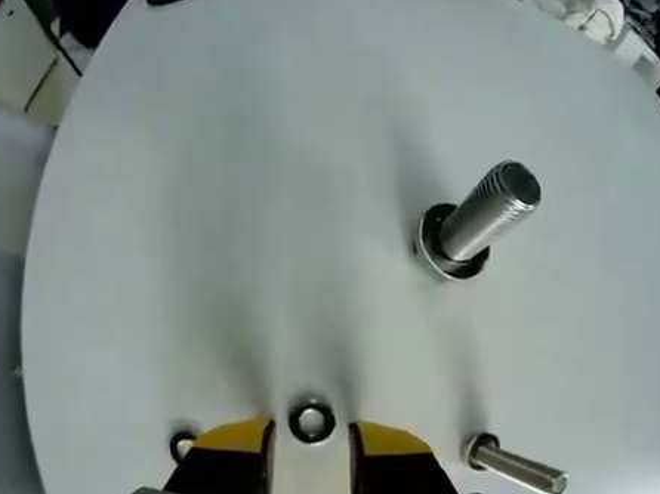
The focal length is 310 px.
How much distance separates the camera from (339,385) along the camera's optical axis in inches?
4.76

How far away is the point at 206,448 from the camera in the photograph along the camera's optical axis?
0.066 m

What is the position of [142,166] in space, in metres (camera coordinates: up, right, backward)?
(0.050, -0.105, -0.154)

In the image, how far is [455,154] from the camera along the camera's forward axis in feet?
0.559

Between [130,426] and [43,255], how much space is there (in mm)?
118

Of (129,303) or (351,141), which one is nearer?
(129,303)

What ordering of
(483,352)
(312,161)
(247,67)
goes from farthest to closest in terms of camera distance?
(247,67), (312,161), (483,352)

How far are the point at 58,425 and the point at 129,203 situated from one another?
0.427 ft

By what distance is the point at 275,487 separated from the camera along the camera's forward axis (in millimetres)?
102

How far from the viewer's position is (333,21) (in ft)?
0.719

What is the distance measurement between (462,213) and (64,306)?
0.195 metres

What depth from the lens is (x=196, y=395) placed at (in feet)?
0.374

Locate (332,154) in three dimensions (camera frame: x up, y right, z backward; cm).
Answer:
(4.9, 0.2, -16.2)

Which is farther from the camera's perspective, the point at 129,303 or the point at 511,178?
the point at 129,303

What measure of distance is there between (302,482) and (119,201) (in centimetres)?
17.0

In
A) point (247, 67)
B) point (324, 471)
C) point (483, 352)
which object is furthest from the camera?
point (247, 67)

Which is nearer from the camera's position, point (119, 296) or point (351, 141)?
point (119, 296)

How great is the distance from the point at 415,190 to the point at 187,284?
0.398 feet

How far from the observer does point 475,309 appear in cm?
13.8

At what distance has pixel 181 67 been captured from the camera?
7.41 inches

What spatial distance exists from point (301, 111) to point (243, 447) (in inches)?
6.66

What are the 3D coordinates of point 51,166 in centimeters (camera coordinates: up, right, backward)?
(6.8, -19.5, -15.3)

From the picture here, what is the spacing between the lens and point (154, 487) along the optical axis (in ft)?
0.308
